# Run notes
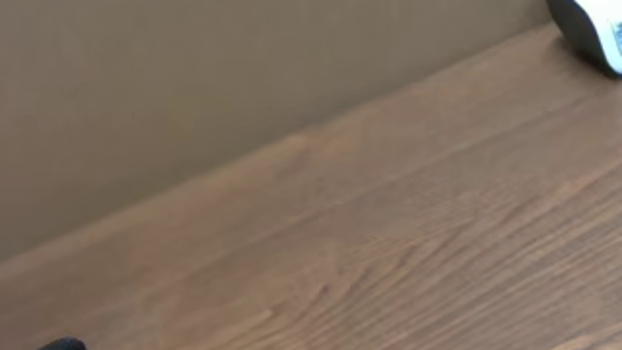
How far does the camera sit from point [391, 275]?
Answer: That's 391 mm.
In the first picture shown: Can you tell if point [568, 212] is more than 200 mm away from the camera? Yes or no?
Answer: Yes
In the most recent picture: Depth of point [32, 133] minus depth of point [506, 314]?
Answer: About 358 mm further away.
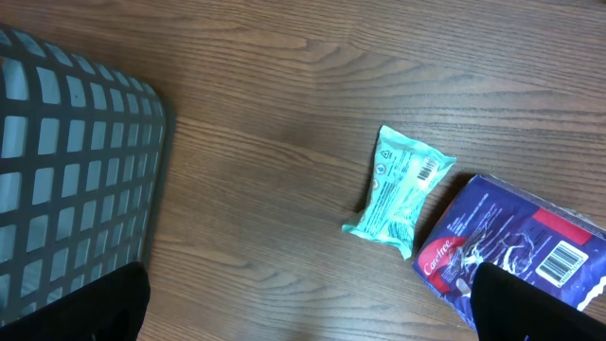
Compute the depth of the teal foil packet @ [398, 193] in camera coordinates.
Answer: About 327 mm from the camera.
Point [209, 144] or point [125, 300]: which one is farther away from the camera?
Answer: Point [209, 144], it's more distant.
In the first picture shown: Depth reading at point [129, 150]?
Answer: Around 683 mm.
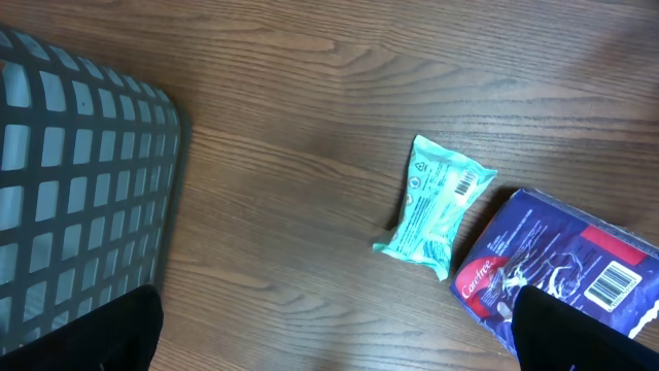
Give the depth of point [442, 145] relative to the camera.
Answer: Approximately 347 mm.
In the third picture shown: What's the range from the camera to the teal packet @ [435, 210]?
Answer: Estimated at 330 mm.
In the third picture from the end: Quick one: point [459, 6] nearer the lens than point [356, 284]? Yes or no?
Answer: No
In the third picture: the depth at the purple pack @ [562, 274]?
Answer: About 249 mm.
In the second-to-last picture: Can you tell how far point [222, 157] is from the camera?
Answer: That's 392 mm.
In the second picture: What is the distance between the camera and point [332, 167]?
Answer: Around 368 mm.
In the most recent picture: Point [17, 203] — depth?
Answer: Depth: 194 mm.
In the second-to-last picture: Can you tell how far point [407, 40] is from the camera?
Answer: Close to 338 mm.
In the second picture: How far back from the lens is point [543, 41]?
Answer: 314 mm, roughly.
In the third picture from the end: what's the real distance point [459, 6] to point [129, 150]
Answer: That's roughly 365 mm.
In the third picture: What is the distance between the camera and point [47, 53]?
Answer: I'd say 213 mm.
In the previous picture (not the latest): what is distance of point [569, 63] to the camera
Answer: Point [569, 63] sits about 312 mm away.
